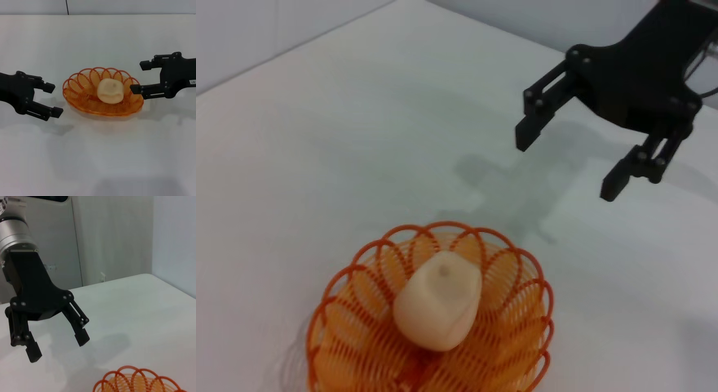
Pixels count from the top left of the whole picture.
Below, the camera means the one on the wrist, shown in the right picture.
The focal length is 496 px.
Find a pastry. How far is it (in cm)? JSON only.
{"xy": [438, 299], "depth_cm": 30.8}
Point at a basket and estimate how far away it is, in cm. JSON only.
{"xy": [352, 342], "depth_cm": 30.3}
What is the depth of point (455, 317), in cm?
30.5
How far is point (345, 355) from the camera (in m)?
0.29
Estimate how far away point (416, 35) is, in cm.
75.3
